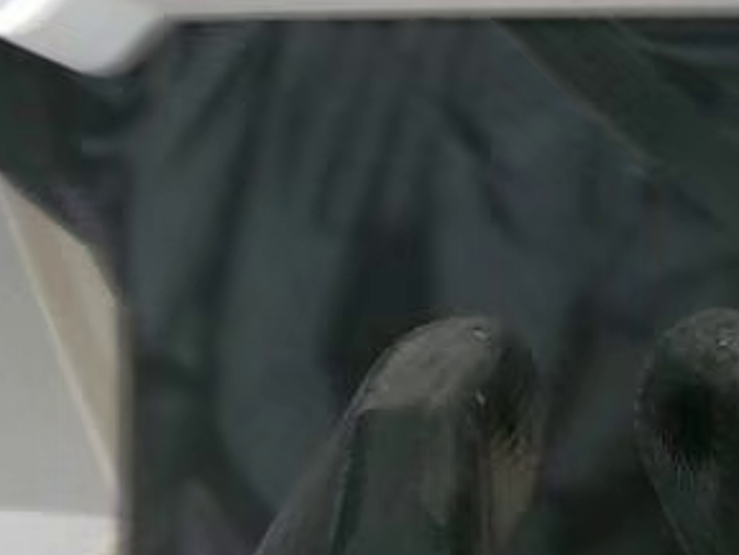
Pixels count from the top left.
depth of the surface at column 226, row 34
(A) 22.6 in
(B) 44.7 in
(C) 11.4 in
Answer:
C
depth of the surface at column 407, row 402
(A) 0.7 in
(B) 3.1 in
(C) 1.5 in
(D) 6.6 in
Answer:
B
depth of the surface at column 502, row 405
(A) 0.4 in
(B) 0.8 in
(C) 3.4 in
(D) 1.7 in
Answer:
C
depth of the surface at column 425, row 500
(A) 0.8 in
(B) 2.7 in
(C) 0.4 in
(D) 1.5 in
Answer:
B
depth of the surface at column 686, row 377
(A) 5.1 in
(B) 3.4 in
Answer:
B
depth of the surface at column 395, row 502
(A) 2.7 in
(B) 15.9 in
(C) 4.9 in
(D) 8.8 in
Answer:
A
